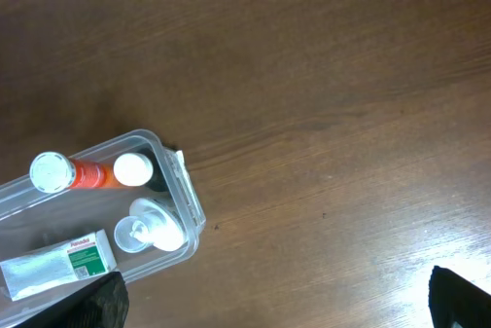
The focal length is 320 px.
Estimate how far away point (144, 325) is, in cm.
40.3
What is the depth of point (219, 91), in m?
0.40
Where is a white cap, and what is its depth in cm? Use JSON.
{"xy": [133, 168], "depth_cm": 28.2}
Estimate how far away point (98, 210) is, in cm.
40.2
